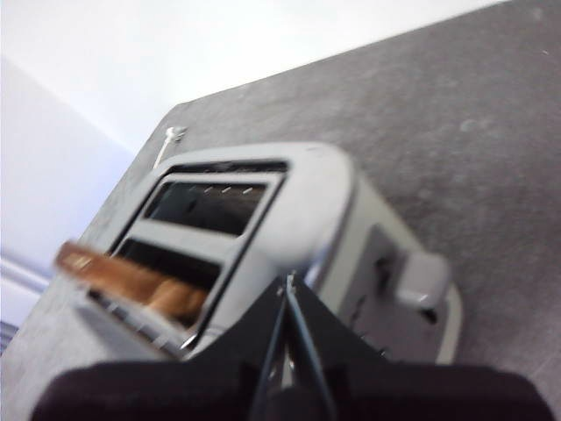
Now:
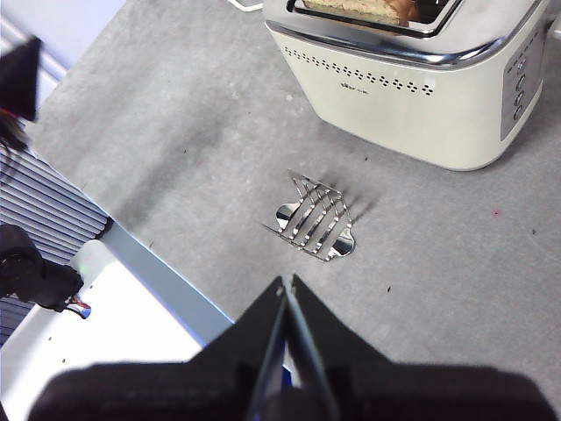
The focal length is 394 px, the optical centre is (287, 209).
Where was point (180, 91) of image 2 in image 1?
hidden
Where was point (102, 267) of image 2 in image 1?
out of view
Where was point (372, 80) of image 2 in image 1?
hidden
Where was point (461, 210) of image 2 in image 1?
out of view
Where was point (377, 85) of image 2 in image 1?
hidden
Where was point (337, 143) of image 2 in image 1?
hidden
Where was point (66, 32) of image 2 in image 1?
hidden
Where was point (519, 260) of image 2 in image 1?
out of view
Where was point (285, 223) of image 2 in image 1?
out of view
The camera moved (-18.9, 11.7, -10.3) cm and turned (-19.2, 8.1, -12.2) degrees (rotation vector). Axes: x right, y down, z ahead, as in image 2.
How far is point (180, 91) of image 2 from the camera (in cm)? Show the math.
Same point in image 1: hidden, so can't triangulate
Estimated depth ≈ 70.1 cm
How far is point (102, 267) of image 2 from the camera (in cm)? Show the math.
Same point in image 1: out of view, so can't triangulate
Estimated depth ≈ 61.9 cm
